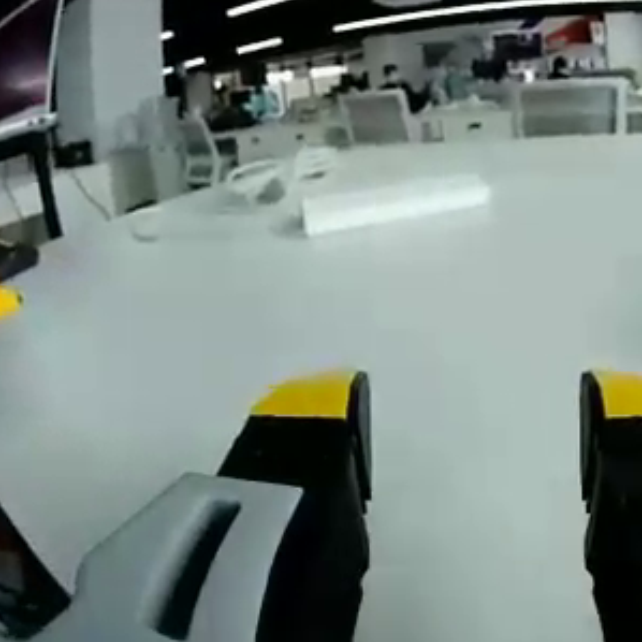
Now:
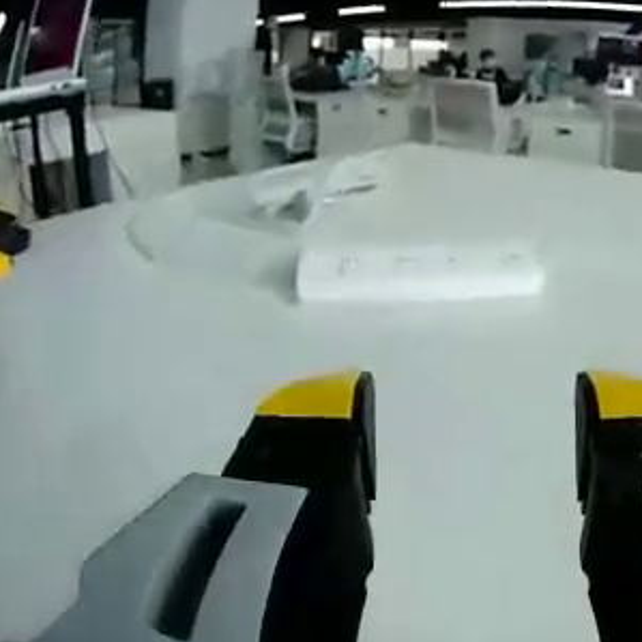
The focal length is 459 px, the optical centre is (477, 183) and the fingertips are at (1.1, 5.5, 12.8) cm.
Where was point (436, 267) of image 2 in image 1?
[410, 194]
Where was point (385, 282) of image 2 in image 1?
[371, 209]
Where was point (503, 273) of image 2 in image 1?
[465, 187]
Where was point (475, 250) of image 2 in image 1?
[436, 181]
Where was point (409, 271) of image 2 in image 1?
[394, 194]
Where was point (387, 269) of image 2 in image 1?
[372, 200]
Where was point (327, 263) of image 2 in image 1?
[321, 205]
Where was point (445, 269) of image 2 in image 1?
[416, 194]
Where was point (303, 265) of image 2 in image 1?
[304, 208]
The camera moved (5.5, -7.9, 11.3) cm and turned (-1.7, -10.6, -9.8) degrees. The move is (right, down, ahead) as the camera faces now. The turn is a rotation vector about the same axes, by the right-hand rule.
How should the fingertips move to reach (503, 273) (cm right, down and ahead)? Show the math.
Same point in image 1: (465, 187)
Lens distortion: small
Without the rotation = (465, 187) rotated by (1.7, 10.6, 9.8) degrees = (551, 179)
Parallax in y = 179 - 273 = -94 px
Pixels from centre = 179 - 183 = -4 px
Depth = (focal length × move down - pixels from centre × move ahead) / parallax = (459 × (-7.9) - (-4) × 11.3) / (-94) = (-3626.1 - (-45.2)) / (-94) = -3580.9 / (-94) = 38.1 cm
Right of the camera = (x - centre x) × depth / focal length = (503 - 477) × 38.1 / 459 = 2.2 cm
Down from the camera = (y - centre y) × depth / focal length = (273 - 183) × 38.1 / 459 = 7.5 cm
From the fingertips = (right, down, depth) - fingertips = (2.2, 7.5, 38.1) - (1.1, 5.5, 12.8) = (1.1, 2.0, 25.3) cm
Is that point where the fingertips would close? no
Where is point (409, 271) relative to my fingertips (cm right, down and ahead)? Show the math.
Same point in image 1: (394, 194)
Lens distortion: small
Without the rotation = (394, 194) rotated by (1.7, 10.6, 9.8) degrees = (480, 173)
Parallax in y = 173 - 271 = -98 px
Pixels from centre = 173 - 183 = -10 px
Depth = (focal length × move down - pixels from centre × move ahead) / parallax = (459 × (-7.9) - (-10) × 11.3) / (-98) = (-3626.1 - (-113)) / (-98) = -3513.1 / (-98) = 35.8 cm
Right of the camera ≈ -5.5 cm
Down from the camera ≈ 7.0 cm
From the fingertips = (right, down, depth) - fingertips = (-5.5, 7.0, 35.8) - (1.1, 5.5, 12.8) = (-6.6, 1.5, 23.0) cm
Is that point where the fingertips would close? no
